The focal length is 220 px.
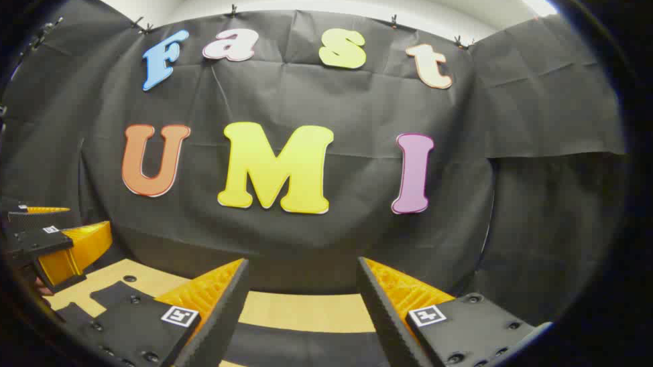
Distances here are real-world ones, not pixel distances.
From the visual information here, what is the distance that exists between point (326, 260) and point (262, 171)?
39.4 cm

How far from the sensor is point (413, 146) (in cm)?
72.4

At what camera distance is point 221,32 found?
0.636 meters

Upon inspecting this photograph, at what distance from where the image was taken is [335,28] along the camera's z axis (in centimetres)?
72.7

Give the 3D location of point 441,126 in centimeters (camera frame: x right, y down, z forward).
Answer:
(47.0, -24.9, 74.9)

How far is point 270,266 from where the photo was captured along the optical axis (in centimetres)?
64.5

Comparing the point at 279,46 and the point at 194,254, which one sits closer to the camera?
the point at 194,254

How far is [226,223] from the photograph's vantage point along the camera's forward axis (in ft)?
2.011

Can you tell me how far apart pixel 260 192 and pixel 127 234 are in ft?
1.944

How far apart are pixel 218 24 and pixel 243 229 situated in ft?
3.380

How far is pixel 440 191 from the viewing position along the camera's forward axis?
0.743 m

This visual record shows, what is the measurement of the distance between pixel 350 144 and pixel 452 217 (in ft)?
1.735

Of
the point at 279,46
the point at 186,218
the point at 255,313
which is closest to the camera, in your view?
the point at 255,313

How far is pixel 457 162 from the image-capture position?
0.754 m

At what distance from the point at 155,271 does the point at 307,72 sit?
3.472 ft

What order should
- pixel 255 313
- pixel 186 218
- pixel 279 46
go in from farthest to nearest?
pixel 279 46
pixel 186 218
pixel 255 313

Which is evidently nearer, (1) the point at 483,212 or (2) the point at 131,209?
(2) the point at 131,209

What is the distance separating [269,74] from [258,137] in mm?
290

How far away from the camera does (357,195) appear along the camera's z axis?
2.251ft

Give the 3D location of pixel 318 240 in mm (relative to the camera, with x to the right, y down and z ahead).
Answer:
(-24, 204, 659)

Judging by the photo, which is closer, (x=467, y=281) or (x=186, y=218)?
(x=186, y=218)

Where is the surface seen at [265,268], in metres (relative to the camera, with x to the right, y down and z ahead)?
(-0.194, 0.327, 0.644)

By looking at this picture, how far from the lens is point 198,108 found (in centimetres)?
61.7
